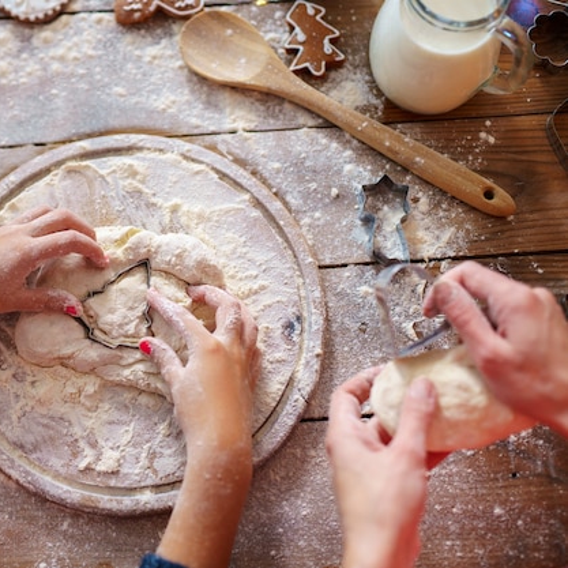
the wooden spoon at (x=267, y=72) distance from lens: 908 mm
measured distance pixel (x=214, y=7) to the wooden spoon at (x=267, y=72): 82 mm
distance from camera to pixel (x=149, y=248): 827 mm
est. distance pixel (x=149, y=248) to pixel (x=74, y=83): 184 mm
pixel (x=342, y=190) camera depth: 893 mm
range to pixel (x=74, y=83): 932 mm
pixel (x=214, y=7) distance from viewpoint: 945 mm
